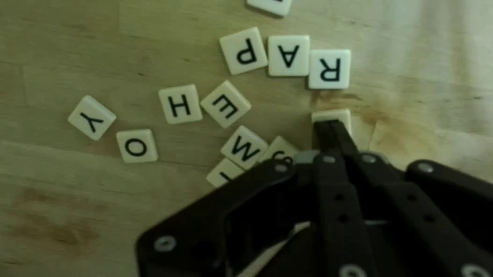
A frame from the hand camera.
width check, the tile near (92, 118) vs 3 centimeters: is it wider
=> no
